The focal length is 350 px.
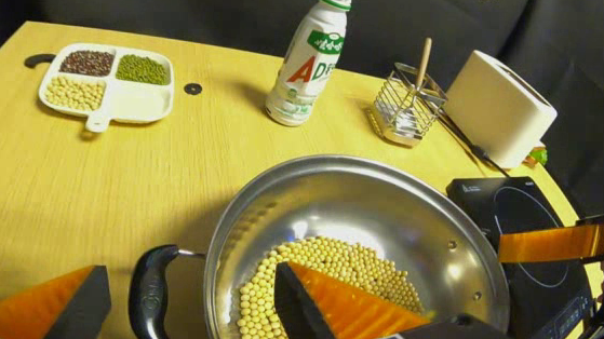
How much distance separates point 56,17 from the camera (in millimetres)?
425

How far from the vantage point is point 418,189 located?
0.339m

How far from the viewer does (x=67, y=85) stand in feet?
1.025

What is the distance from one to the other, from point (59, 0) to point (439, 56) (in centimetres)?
96.2

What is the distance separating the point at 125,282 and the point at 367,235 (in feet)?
0.781

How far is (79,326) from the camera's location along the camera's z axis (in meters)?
0.098

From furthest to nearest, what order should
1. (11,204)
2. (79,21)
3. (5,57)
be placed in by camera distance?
(79,21) > (5,57) > (11,204)

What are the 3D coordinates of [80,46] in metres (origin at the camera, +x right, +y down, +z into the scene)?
(-0.295, -0.187, 0.370)

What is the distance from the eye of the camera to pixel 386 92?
558 millimetres

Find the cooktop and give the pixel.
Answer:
[545, 292]

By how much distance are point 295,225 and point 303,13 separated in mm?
536

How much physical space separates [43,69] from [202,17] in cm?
34.0

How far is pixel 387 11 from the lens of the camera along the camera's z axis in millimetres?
732

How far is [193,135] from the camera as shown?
375 millimetres

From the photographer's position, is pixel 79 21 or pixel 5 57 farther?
pixel 79 21

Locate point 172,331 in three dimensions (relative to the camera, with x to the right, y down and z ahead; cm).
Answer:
(-8.0, 13.7, 21.3)

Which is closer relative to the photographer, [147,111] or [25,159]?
[25,159]

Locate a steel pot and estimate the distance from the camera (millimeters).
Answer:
[361,205], 348 millimeters

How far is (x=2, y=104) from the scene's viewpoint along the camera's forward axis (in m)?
0.265
